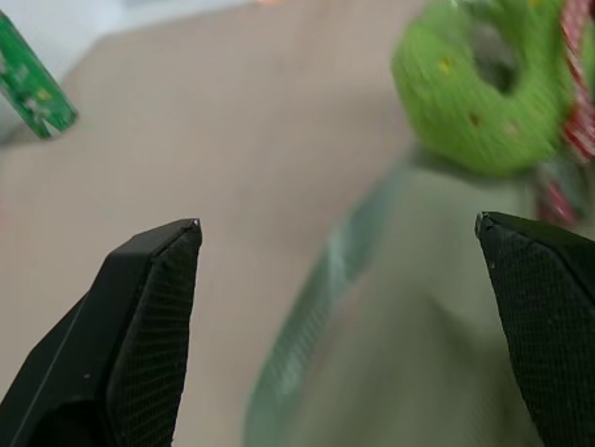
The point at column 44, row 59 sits 699 millimeters from the camera.
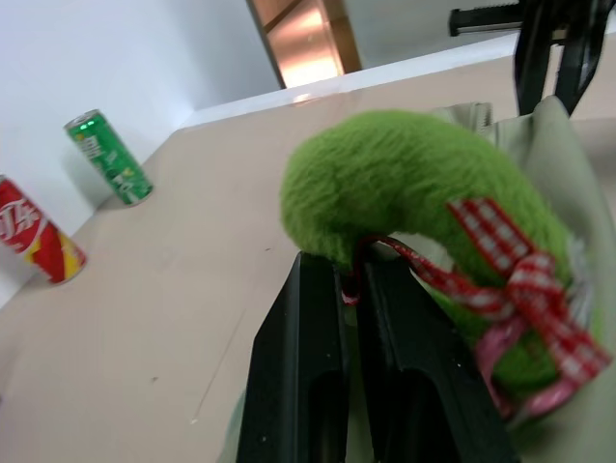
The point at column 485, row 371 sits 68 millimeters from the camera.
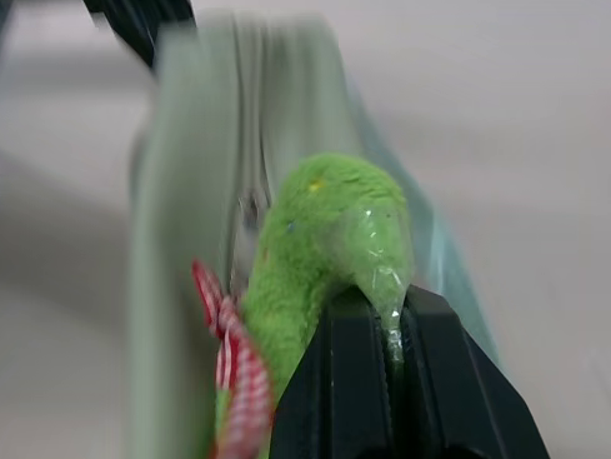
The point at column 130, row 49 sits 200 millimeters from the camera.
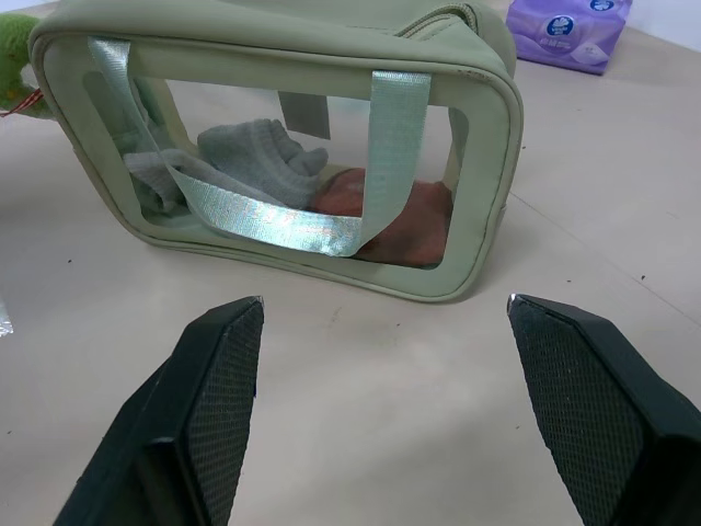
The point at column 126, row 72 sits 201 millimeters from the camera.
